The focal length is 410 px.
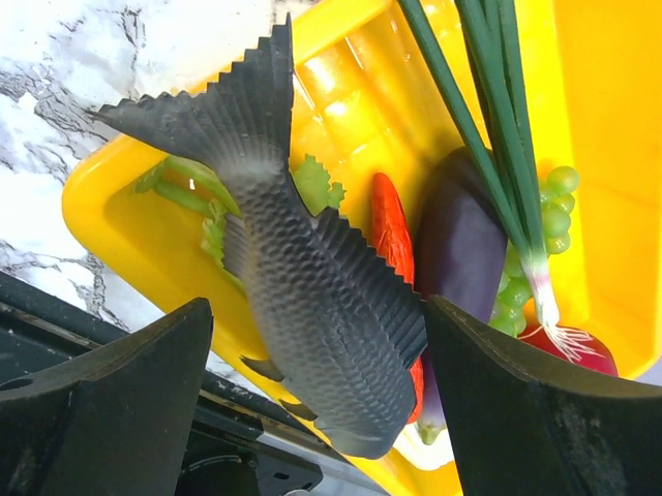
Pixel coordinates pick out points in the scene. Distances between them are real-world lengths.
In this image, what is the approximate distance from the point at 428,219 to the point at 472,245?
2.7 centimetres

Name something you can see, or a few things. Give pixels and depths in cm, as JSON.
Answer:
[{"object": "purple aubergine", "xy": [467, 238], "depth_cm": 21.3}, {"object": "grey fish", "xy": [310, 280], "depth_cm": 14.2}, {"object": "yellow tray", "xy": [114, 200], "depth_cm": 13.0}]

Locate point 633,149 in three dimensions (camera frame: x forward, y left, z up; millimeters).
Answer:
(222, -166, 56)

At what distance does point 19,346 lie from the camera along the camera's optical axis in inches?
8.12

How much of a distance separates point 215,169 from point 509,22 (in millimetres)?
110

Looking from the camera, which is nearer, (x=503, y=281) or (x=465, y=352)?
(x=465, y=352)

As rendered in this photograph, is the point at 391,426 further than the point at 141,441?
Yes

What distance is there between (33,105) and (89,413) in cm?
14.2

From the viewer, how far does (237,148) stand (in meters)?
0.122

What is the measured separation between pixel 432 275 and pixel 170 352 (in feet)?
0.496

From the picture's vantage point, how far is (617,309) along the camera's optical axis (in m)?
0.335

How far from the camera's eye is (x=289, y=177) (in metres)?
0.130

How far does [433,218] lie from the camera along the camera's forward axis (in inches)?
8.68

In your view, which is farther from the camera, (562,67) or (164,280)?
(562,67)

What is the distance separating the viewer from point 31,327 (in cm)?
20.5

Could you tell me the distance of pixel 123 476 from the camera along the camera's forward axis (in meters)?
0.083

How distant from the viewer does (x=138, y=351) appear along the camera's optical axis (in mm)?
92

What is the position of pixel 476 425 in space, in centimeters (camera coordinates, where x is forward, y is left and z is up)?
(9.1, -3.2, -4.0)
